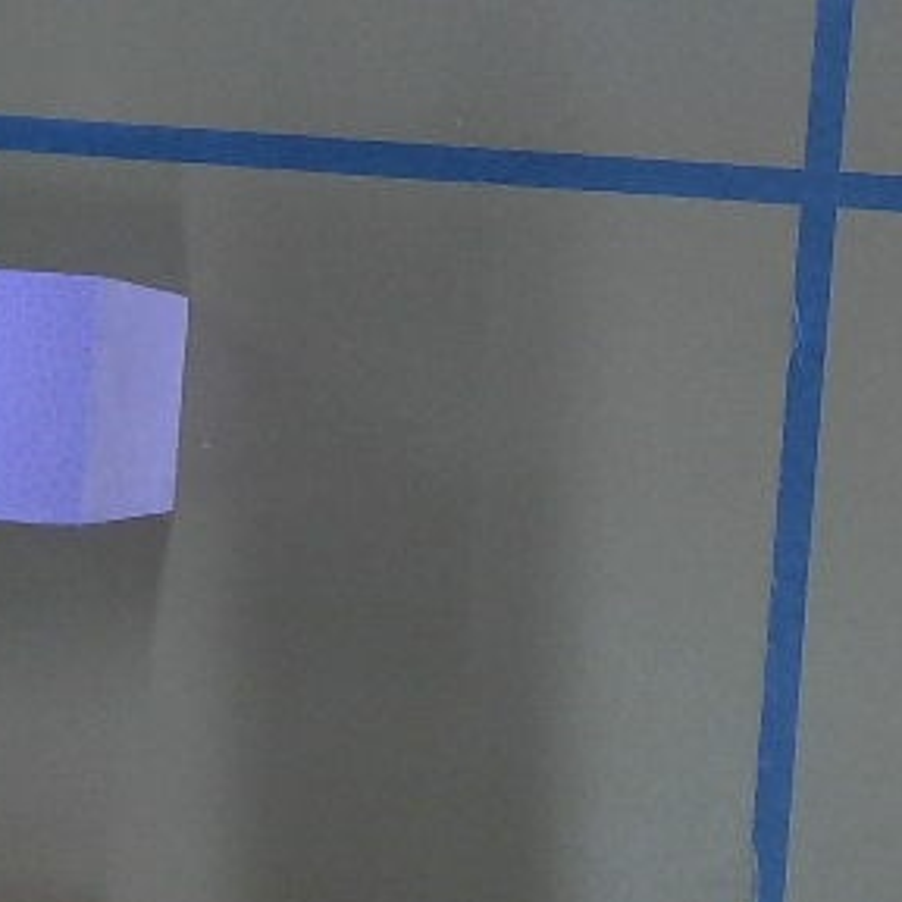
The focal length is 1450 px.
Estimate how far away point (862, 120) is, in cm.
40.2
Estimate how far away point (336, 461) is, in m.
0.406
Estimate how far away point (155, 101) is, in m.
0.413
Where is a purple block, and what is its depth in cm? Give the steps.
Position in the image: (20, 393)
Edge pixels: (7, 518), (25, 275)
Apparent size = √((25 − 7)² + (518 − 275)²) = 244 px
Physical size ≈ 5.9 cm
Depth = focal length × physical size ÷ apparent size = 1450 × 5.9 ÷ 244 = 35.1 cm
